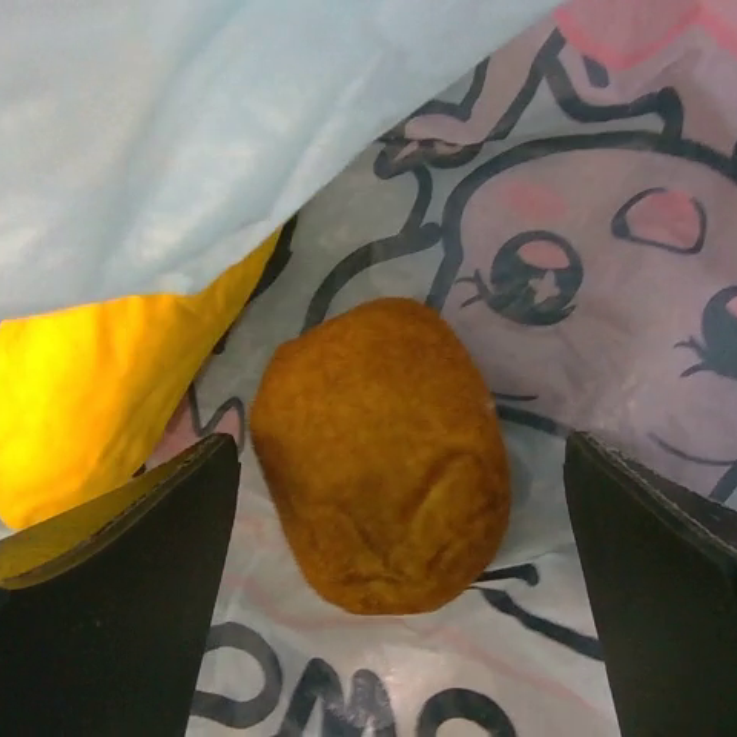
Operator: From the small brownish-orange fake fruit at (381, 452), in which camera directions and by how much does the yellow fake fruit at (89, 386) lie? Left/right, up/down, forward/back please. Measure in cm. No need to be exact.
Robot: Left: 7 cm / up: 1 cm / forward: 0 cm.
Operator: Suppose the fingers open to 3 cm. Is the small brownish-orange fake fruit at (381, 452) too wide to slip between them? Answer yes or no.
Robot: Yes.
